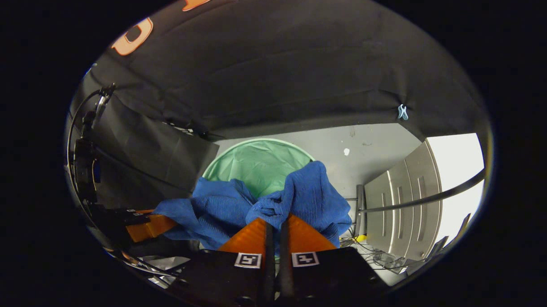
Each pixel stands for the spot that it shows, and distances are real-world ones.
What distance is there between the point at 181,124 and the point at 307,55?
883mm

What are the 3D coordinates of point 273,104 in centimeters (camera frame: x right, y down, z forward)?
(0.2, -28.3, 70.1)

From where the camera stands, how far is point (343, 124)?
81.3 centimetres

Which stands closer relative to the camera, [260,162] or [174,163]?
[260,162]

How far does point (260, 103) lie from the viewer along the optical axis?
0.69 m

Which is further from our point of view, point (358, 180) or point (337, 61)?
point (358, 180)

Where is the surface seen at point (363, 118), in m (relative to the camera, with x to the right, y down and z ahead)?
(0.557, -0.248, 0.746)

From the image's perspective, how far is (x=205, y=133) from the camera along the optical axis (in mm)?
919

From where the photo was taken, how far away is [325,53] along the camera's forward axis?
1.359 ft

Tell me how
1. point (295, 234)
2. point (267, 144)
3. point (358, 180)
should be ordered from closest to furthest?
point (295, 234) < point (267, 144) < point (358, 180)

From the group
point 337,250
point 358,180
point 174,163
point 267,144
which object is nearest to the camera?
point 337,250

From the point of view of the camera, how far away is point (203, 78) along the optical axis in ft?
1.70

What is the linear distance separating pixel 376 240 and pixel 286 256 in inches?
22.56

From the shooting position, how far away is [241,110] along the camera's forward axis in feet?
2.42

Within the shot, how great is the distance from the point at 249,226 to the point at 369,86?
2.620 feet

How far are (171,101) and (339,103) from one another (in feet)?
3.06

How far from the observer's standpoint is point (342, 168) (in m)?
0.70

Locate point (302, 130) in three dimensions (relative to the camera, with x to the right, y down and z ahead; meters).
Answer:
(0.184, -0.166, 0.894)

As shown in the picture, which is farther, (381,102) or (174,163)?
(174,163)

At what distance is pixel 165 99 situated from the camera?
58.7 cm

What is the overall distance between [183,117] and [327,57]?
86.9cm

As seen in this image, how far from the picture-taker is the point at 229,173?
45.9 centimetres

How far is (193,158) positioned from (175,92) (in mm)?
519
